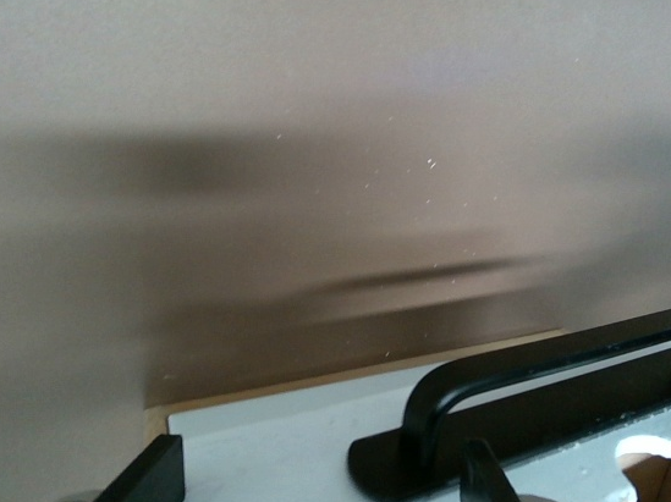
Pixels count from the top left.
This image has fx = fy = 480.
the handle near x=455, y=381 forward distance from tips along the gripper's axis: 31 millimeters
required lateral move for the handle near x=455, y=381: right
